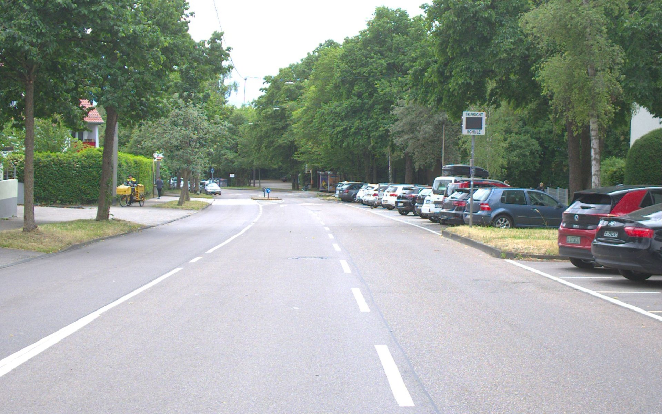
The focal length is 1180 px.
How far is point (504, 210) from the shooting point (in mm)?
35089

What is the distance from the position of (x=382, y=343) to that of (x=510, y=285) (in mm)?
6830

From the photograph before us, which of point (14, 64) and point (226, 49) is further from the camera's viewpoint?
point (226, 49)

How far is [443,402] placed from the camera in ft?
27.7

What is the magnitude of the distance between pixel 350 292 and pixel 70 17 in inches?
529

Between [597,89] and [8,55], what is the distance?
14.4 meters

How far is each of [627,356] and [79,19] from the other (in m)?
20.2

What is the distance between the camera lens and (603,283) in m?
18.4

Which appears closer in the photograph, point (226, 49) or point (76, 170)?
point (226, 49)

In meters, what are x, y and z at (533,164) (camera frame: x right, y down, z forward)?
(13.56, -2.53, 78.33)

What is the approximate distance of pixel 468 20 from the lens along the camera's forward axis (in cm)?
3741

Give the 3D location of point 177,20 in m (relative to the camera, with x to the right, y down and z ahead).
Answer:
(-4.36, -5.21, 34.09)

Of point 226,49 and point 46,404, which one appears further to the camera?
point 226,49

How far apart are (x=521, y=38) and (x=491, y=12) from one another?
126 cm

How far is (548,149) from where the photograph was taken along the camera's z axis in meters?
77.5

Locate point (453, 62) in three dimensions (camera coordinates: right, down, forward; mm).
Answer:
(4245, -4719, 40071)

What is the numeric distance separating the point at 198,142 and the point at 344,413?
59.3 m

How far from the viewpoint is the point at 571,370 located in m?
9.78

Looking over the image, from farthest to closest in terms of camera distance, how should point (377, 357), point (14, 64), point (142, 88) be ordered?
point (142, 88) > point (14, 64) > point (377, 357)

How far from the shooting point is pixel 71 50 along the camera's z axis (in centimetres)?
2847

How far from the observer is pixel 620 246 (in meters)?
17.8

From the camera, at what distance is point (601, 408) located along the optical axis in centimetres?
812

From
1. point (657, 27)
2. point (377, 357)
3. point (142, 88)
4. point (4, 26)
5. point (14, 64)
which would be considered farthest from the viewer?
point (657, 27)
